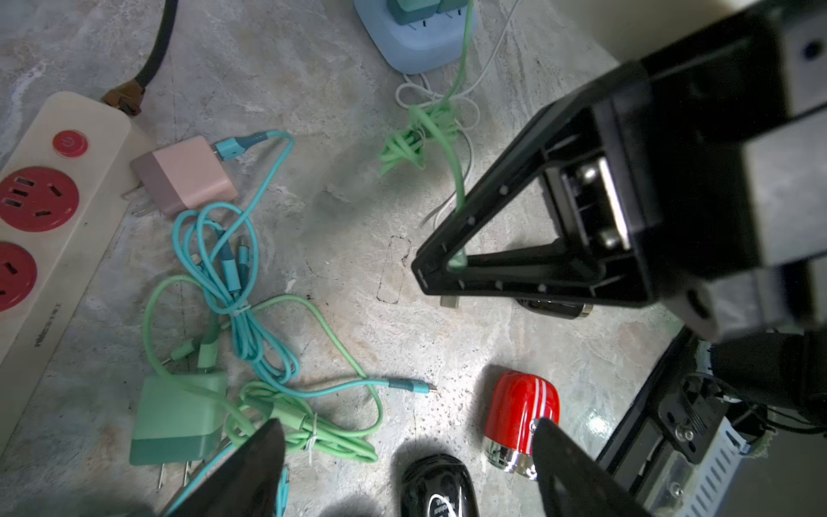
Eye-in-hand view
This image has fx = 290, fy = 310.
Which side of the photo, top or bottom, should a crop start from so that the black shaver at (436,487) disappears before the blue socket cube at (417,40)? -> bottom
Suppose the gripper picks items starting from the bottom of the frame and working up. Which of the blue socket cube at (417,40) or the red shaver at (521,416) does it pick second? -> the blue socket cube
